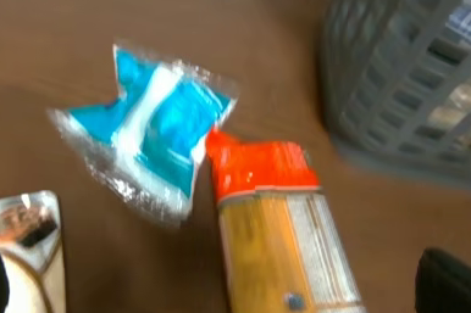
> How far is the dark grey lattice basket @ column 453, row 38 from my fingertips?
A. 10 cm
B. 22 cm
B
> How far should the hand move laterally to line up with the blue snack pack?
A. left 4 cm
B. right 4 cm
A
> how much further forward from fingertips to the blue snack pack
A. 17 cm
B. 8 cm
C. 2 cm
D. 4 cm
A
